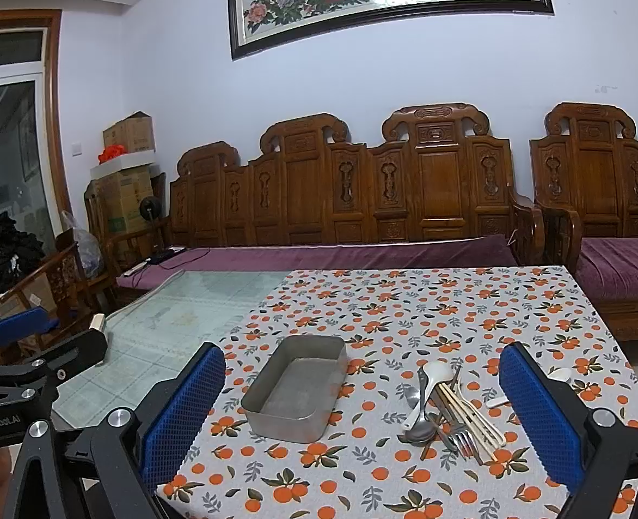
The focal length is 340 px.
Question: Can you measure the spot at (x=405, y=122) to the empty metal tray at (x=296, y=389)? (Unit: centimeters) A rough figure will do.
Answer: Somewhere around 138 centimeters.

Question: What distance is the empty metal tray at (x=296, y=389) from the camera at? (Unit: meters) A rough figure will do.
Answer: Looks like 0.55 meters.

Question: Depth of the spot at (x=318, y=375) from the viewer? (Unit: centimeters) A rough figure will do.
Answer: Roughly 58 centimeters from the viewpoint.

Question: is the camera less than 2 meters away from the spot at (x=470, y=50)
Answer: yes

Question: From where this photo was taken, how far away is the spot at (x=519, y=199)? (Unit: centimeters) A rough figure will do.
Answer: Looks like 117 centimeters.

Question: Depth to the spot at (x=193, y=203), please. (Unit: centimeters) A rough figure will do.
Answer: Depth: 210 centimeters.

